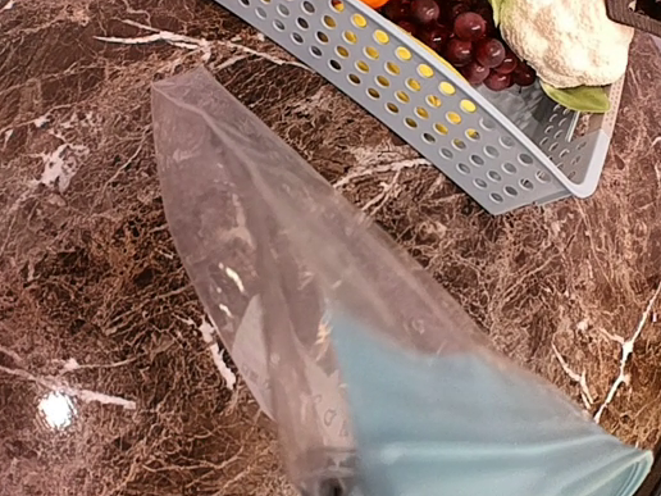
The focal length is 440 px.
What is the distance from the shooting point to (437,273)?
0.274 meters

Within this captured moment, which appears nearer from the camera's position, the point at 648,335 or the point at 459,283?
the point at 459,283

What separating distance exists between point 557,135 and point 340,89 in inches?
6.33

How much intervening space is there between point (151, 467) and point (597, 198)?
393mm

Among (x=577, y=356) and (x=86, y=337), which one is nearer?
(x=86, y=337)

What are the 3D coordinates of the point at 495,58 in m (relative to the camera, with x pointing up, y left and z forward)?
(0.125, -0.109, 0.259)

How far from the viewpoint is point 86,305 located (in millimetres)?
210

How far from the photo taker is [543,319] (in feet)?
0.962

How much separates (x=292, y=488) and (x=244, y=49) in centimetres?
27.3

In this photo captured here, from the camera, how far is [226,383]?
225 millimetres

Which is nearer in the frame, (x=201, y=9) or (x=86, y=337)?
(x=86, y=337)

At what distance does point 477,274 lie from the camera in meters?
0.283

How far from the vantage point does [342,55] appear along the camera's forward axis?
24.8 centimetres

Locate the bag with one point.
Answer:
(263,265)

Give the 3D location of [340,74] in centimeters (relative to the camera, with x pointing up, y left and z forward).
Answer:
(11.0, -0.6, 26.5)

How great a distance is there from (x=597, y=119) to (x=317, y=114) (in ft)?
0.614

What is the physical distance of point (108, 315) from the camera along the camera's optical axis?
0.213m

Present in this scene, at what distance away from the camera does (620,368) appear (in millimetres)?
310
